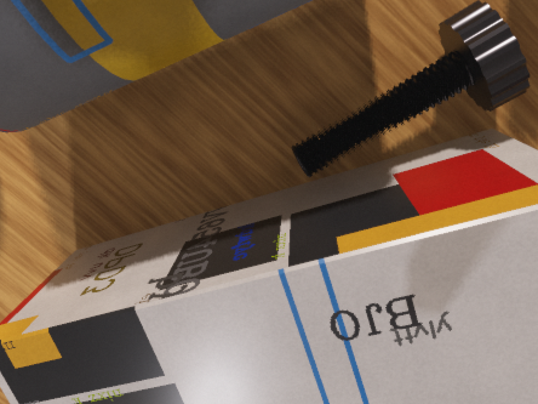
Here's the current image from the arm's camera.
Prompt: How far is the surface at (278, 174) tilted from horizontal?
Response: 0 degrees

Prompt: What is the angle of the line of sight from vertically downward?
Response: 19 degrees

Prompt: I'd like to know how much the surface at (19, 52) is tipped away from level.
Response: 41 degrees

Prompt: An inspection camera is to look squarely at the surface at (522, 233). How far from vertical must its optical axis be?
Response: 0 degrees

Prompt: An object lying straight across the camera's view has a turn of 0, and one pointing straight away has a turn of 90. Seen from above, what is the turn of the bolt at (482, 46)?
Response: 31 degrees

